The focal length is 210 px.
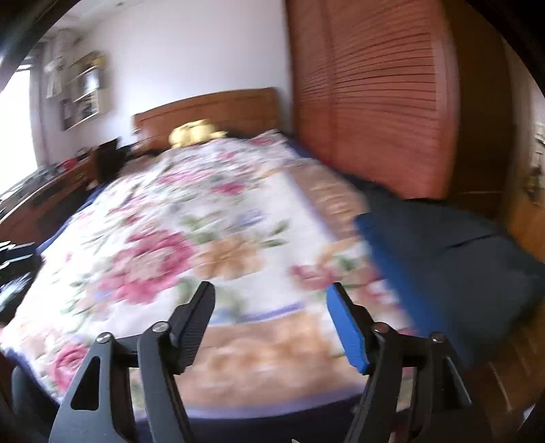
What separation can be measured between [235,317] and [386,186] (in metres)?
0.616

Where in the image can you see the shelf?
(85, 92)

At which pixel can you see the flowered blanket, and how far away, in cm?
[211, 239], 54.7 cm

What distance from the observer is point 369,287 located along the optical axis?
32.3 centimetres

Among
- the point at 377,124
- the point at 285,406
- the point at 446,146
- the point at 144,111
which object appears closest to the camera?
the point at 285,406

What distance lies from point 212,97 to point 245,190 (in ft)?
4.531

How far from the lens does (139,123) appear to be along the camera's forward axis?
58.99 inches

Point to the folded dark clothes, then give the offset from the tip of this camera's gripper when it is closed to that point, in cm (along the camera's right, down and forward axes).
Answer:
[443,259], offset (28.0, 1.0, 13.9)

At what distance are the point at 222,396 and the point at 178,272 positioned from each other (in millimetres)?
301

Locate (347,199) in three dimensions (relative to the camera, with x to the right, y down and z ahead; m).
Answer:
(0.215, -0.097, 0.597)

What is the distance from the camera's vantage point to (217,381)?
227 millimetres

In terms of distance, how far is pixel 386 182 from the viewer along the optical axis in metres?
0.630

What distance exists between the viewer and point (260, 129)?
1.781m

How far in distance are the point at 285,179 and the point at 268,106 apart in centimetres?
135.6

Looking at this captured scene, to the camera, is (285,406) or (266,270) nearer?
(285,406)

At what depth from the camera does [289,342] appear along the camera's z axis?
27.1cm

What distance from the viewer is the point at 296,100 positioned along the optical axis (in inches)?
53.28

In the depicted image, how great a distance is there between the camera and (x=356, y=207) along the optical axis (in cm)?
55.8

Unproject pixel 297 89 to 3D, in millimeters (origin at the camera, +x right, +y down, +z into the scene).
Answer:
(163, -1039, 1282)

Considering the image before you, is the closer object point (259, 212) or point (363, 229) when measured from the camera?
point (363, 229)
